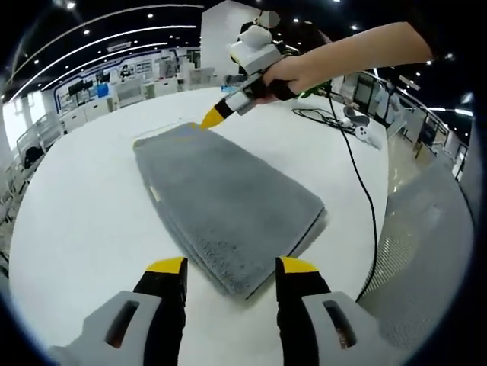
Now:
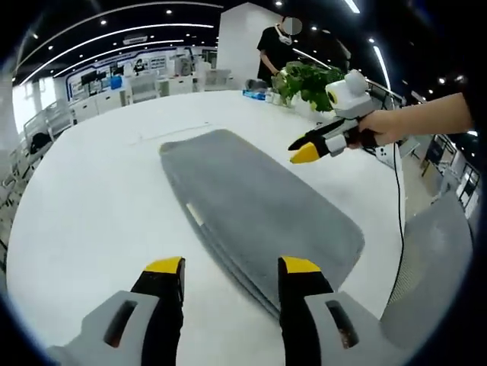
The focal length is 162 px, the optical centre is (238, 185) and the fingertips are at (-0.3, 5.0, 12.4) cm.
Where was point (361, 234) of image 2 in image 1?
[321, 203]
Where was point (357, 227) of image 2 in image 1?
[318, 199]
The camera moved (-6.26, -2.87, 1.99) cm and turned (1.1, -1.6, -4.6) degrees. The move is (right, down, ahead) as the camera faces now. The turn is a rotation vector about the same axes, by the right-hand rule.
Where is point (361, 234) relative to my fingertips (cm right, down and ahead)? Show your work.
In image 1: (321, 203)
Lens distortion: too large to triangulate
Depth by eye ≈ 19.3 cm
Right of the camera ≈ 19.6 cm
Down from the camera ≈ 7.8 cm
From the fingertips = (right, down, depth) − fingertips = (19.6, 7.8, 19.3) − (-0.3, 5.0, 12.4) = (19.9, 2.8, 6.9) cm
Between the fingers? no
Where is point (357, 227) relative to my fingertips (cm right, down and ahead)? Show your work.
In image 1: (318, 199)
Lens distortion: too large to triangulate
Depth by eye ≈ 20.4 cm
Right of the camera ≈ 19.3 cm
Down from the camera ≈ 6.8 cm
From the fingertips = (right, down, depth) − fingertips = (19.3, 6.8, 20.4) − (-0.3, 5.0, 12.4) = (19.6, 1.8, 8.0) cm
Between the fingers? no
